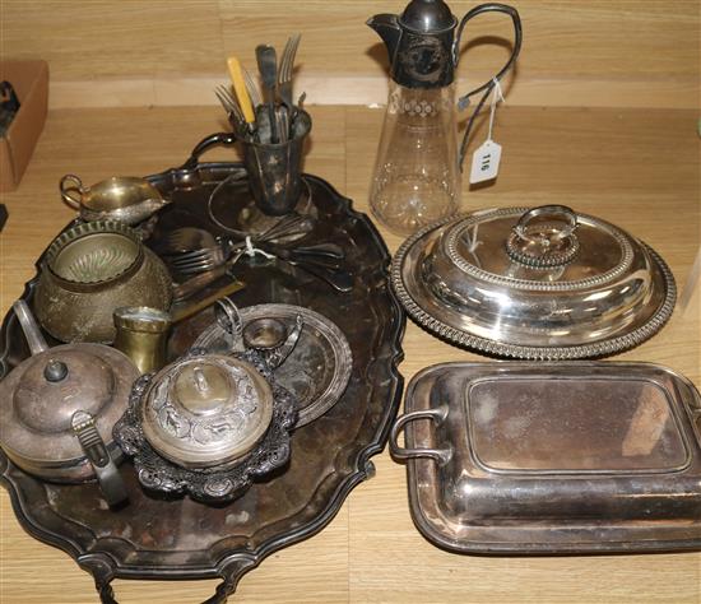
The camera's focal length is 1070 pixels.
- the rectangular dish handle at 419,453 width across (mm): 53
- the silver plated tray at 306,358 longest dimension (mm): 144
- distance camera to the silver plated tray at 306,358 (mm): 1057
- the teapot handle at 98,458 grip opening (mm): 17
- longest side of the embossed silver dish at 534,284 (mm): 284
- the silver fork at 233,250 length (mm): 189
